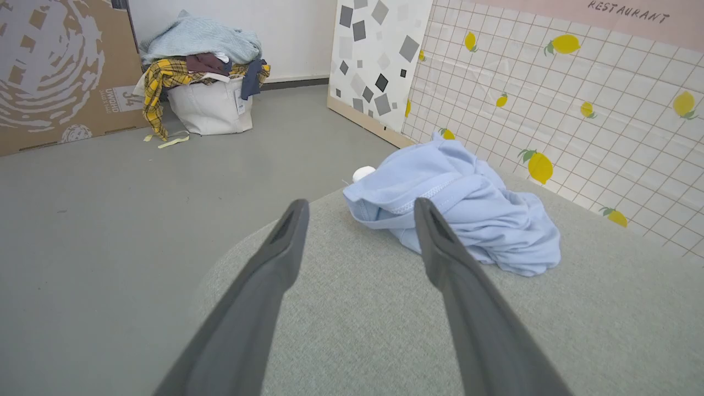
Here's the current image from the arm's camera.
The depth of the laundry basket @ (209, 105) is 44.4 inches.
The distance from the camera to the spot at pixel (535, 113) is 33.7 inches.
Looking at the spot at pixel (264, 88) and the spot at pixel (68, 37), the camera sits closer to the spot at pixel (68, 37).
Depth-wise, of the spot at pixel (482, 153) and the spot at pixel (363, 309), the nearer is the spot at pixel (363, 309).
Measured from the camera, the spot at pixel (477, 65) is 36.9 inches away.
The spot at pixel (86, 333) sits 20.6 inches from the camera.
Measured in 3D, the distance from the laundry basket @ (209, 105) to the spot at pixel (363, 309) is 46.1 inches.
